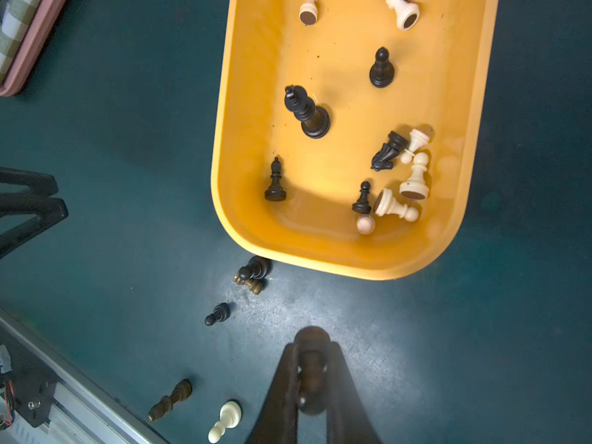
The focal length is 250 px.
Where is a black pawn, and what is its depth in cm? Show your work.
Pixel: (382, 71)
Edges: (377, 86), (388, 53)
Span in pixels = √((388 − 377)² + (86 − 53)²) = 35 px
Physical span ≈ 2.7 cm
Distance = focal length × physical span ÷ span in pixels = 250 × 2.7 ÷ 35 = 19.3 cm
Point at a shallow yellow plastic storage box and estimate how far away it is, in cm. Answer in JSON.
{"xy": [281, 53], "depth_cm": 22.7}
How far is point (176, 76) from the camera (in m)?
0.279
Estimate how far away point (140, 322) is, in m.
0.292
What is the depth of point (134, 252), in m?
0.295
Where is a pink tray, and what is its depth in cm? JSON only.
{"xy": [37, 36], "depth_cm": 32.8}
